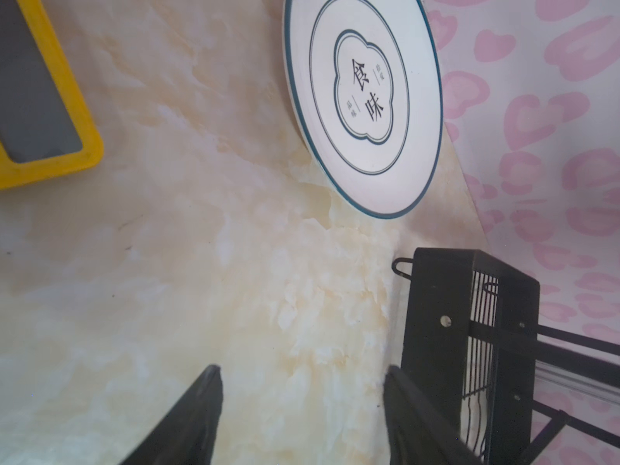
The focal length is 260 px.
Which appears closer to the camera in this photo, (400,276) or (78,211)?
(78,211)

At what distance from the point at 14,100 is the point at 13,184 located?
2.7 cm

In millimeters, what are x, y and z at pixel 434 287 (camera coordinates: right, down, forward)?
(107, 45, 228)

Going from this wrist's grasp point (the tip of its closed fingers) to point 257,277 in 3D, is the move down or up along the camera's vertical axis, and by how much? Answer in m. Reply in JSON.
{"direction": "up", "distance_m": 0.024}

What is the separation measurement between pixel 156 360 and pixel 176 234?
61 millimetres

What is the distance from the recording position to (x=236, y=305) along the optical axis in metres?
0.157

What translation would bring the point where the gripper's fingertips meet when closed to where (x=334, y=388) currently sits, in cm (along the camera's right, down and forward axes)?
(2.4, 6.9, 12.1)

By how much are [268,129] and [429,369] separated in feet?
0.707

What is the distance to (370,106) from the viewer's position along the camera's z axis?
238 millimetres

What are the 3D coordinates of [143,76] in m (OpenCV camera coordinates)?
(-0.081, -0.071, 0.123)

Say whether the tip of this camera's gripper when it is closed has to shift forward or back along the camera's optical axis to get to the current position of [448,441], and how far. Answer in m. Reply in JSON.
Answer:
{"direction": "back", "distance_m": 0.032}

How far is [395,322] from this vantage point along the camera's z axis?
26.9 centimetres

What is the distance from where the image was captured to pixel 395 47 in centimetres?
26.3

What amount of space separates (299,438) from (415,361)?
0.367 ft

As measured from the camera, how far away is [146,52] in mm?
123

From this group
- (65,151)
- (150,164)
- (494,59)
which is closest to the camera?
(65,151)

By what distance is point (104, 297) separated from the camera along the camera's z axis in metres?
0.115

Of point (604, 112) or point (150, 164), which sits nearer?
point (150, 164)

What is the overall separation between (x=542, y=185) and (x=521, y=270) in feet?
0.679

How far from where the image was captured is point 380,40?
0.246m

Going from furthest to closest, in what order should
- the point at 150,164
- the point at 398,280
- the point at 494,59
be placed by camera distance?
the point at 494,59, the point at 398,280, the point at 150,164

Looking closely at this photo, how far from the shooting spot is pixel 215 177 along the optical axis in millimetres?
147

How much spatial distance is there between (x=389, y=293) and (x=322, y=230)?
110 mm

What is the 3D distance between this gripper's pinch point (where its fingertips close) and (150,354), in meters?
0.083

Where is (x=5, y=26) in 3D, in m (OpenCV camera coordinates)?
(-0.102, -0.065, 0.083)

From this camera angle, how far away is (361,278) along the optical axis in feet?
0.768
